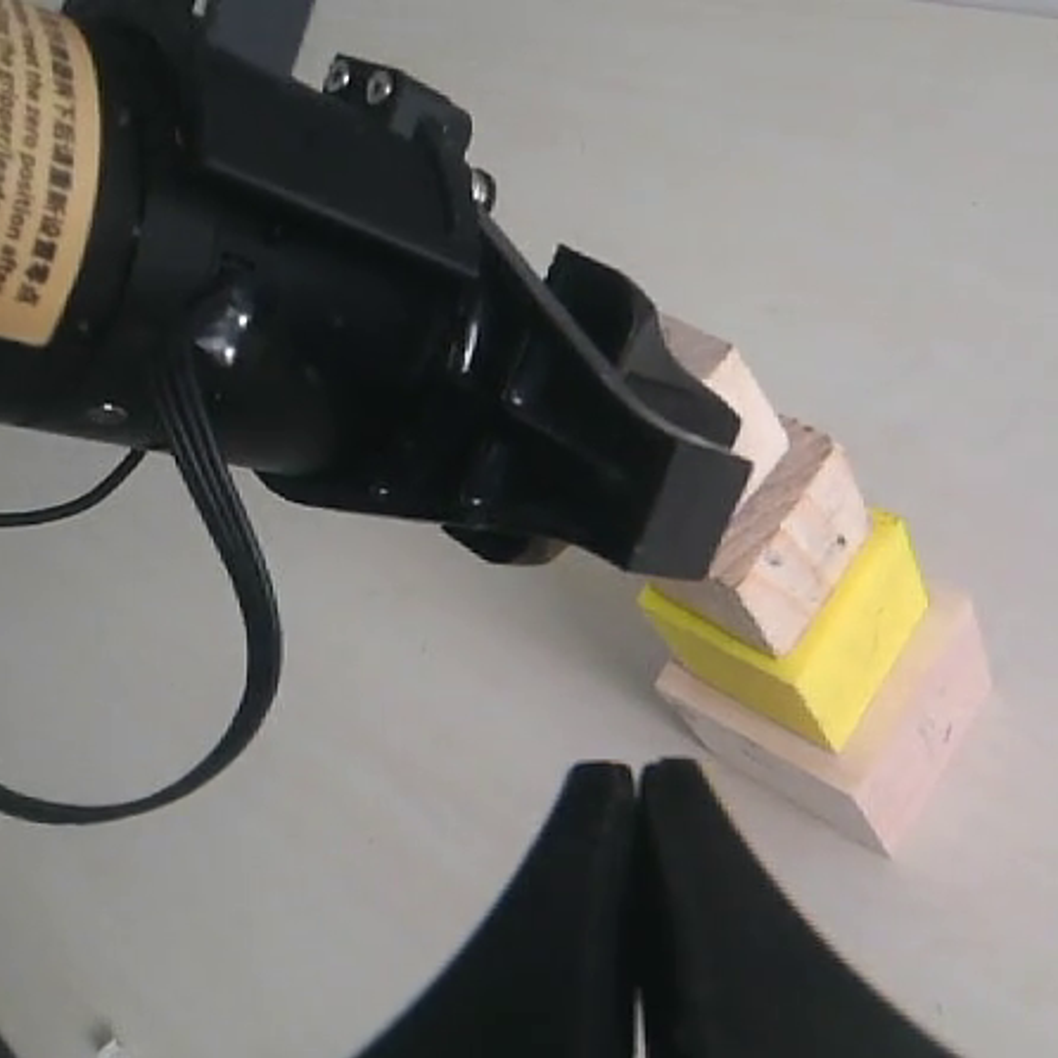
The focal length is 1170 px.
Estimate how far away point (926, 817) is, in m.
0.437
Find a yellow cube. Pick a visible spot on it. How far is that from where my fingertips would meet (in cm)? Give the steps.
Where the fingertips would meet: at (636, 852), depth: about 12.0 cm
Yellow cube: at (819, 689), depth: about 35.0 cm
Ahead = object depth - fingertip depth = 35.0 - 12.0 = 23.0 cm
Right of the fingertips: about 5.8 cm
Down from the fingertips: about 1.6 cm
Distance = sqrt(ahead^2 + right^2 + down^2) = sqrt(23.0^2 + 5.8^2 + 1.6^2) = 23.8 cm
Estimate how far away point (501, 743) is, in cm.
51.8
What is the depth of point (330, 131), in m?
0.216
